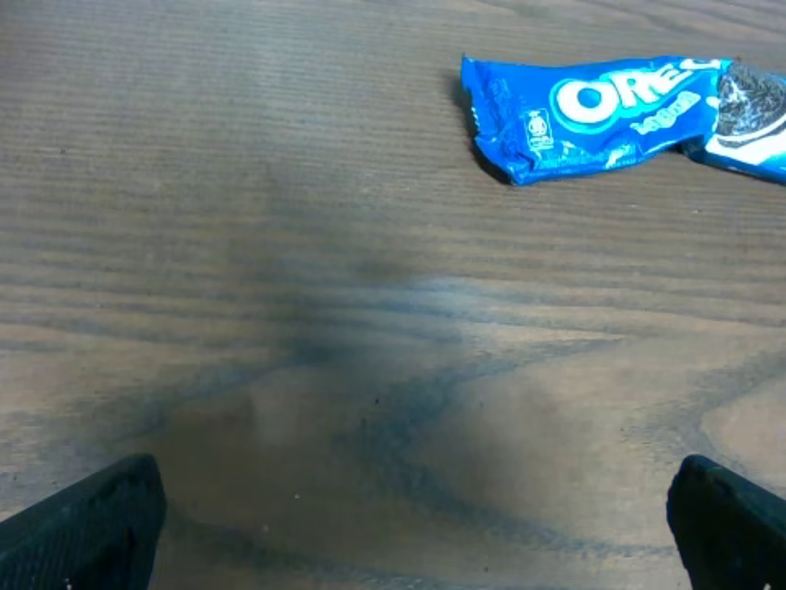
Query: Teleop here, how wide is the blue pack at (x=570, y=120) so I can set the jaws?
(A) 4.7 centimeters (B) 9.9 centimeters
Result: (A) 4.7 centimeters
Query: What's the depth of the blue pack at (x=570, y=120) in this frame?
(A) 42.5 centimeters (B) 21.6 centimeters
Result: (B) 21.6 centimeters
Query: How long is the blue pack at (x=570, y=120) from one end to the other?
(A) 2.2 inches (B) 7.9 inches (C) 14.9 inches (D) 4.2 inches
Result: (D) 4.2 inches
